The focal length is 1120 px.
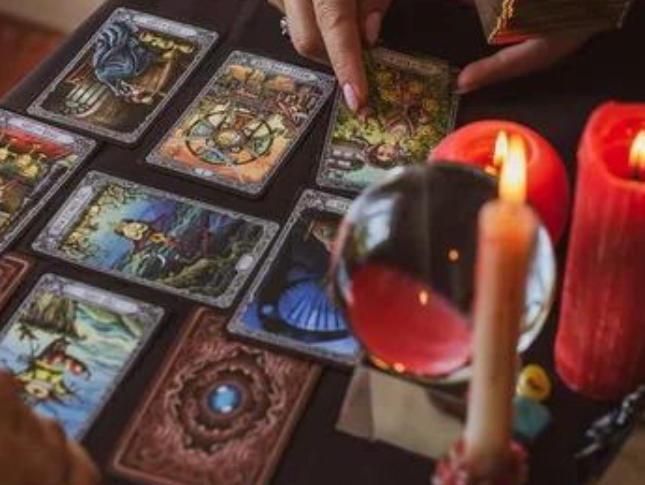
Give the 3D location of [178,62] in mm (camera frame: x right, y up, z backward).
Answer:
(-141, 176, -1105)

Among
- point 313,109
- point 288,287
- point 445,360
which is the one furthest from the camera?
point 313,109

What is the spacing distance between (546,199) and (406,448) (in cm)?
22

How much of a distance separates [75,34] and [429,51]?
36cm

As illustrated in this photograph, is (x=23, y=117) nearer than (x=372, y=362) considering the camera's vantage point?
No

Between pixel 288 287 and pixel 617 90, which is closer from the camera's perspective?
pixel 288 287

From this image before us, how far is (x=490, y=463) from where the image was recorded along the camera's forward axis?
67 cm

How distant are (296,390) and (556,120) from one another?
39 centimetres

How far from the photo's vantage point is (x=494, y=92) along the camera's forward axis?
3.54 feet

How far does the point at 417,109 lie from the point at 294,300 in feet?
0.88

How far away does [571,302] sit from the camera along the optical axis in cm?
79

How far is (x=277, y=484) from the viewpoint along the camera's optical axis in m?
0.78

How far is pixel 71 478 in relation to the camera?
0.74 m

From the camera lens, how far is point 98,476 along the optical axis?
763mm

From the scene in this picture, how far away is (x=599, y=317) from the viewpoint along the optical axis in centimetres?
78

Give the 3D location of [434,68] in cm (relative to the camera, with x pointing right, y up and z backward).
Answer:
(11, 17, -109)

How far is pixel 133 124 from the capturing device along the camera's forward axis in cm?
104

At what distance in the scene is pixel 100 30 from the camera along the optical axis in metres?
1.14

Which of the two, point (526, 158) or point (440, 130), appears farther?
point (440, 130)

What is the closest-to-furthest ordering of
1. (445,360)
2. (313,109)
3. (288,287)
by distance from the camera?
(445,360), (288,287), (313,109)

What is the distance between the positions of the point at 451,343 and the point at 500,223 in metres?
0.18

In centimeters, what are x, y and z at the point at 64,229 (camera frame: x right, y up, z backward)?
(-21, 1, -95)

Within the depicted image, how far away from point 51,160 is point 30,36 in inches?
69.5
